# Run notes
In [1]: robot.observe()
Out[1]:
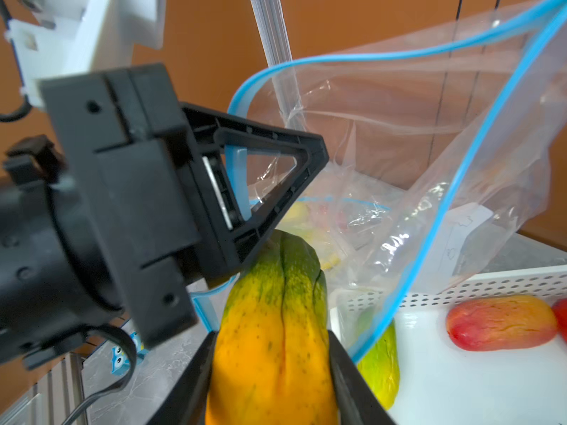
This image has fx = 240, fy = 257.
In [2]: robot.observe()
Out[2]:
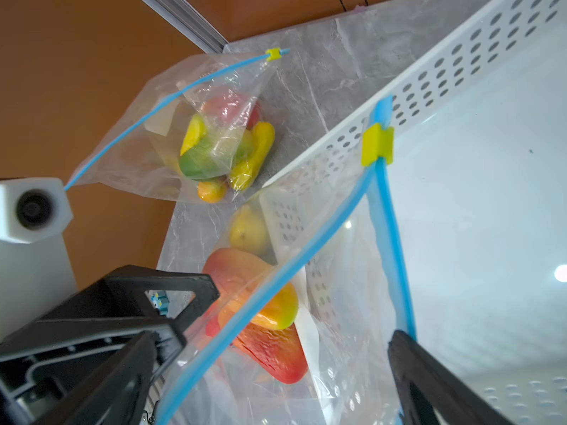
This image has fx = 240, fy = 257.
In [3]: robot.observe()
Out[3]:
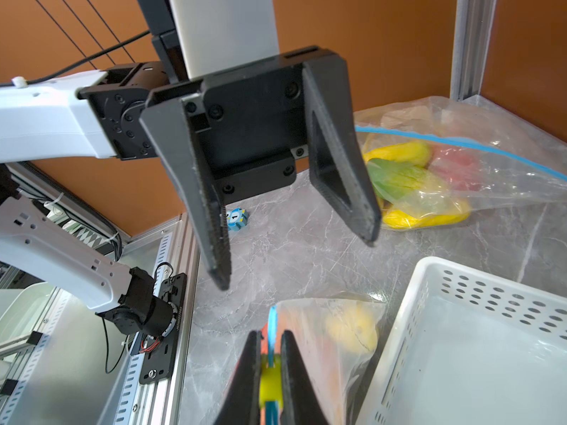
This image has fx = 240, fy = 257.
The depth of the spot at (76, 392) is 48.3 cm.
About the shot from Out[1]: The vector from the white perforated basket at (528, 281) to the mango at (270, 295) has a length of 39.5 cm.
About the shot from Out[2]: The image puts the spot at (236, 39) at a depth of 57.4 cm.
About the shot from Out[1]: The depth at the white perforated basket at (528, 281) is 32.1 cm.
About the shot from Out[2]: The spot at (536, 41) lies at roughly 23.6 cm from the camera.
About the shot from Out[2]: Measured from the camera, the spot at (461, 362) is 23.2 cm away.
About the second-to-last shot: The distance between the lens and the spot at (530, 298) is 21.4 cm.
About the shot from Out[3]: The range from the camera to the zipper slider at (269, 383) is 8.0 cm.
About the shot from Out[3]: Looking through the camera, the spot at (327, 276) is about 42.4 cm away.
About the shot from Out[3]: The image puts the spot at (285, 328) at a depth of 33.1 cm.
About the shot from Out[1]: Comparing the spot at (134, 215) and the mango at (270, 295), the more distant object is the mango at (270, 295).
